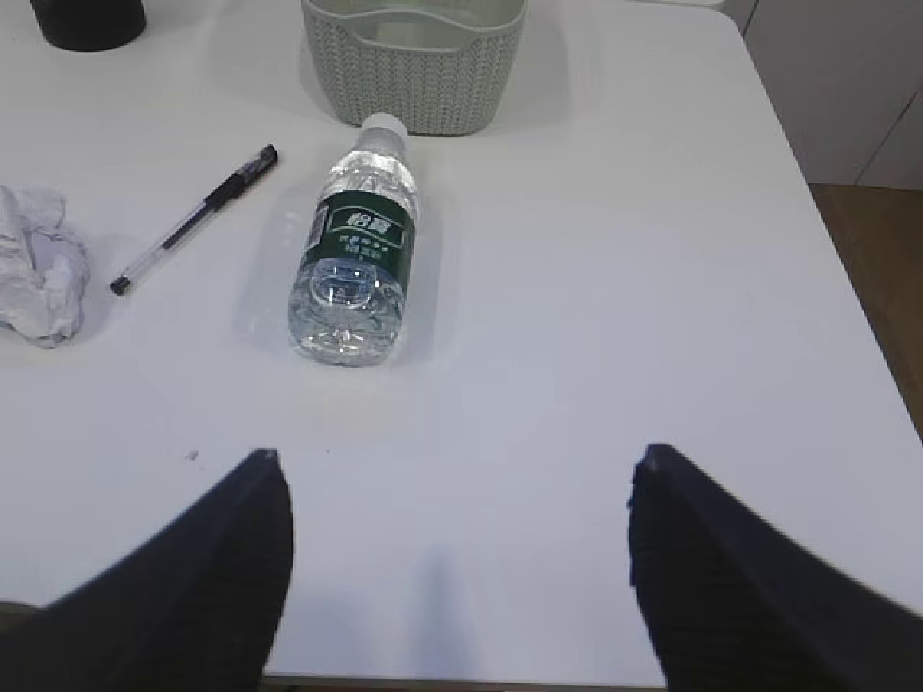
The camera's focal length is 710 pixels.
the bottle at (356, 245) est. width: 58 mm.
depth of the bottle at (356, 245): 372 mm.
